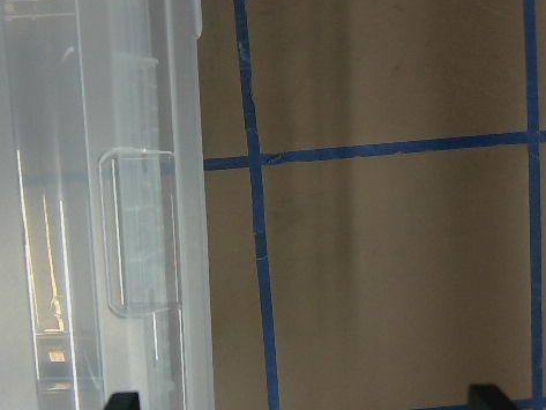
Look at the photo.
Query: Can you tell me whether pixel [0, 7] or pixel [384, 388] is closer to the camera? Answer in a sentence.
Result: Of pixel [0, 7] and pixel [384, 388], the camera is closer to pixel [0, 7].
Query: What's the camera's distance to pixel [313, 74] in meters? Answer in a sentence.
Result: The depth at pixel [313, 74] is 0.448 meters.
Query: How far does pixel [526, 118] lie from the point of view of this shot in meters? Answer in a sentence.
Result: In camera coordinates, pixel [526, 118] has a depth of 0.460 meters.
Query: camera to pixel [239, 186] distance pls
Give it in meters. Answer in a sentence.
Result: The z-distance from the camera to pixel [239, 186] is 0.455 meters.
Query: For this image, determine the depth of pixel [488, 117]. Give it in meters. Answer in a sentence.
Result: From where the picture was taken, pixel [488, 117] is about 0.458 meters away.
Query: I'd like the distance from the camera to pixel [396, 407]. Give it in meters. Answer in a sentence.
Result: Seen from the camera, pixel [396, 407] lies at a depth of 0.485 meters.
Query: Tell me how far it is between pixel [526, 118] and pixel [396, 407]. Give it in meters. Answer in a sentence.
Result: The Euclidean distance from pixel [526, 118] to pixel [396, 407] measures 0.277 meters.
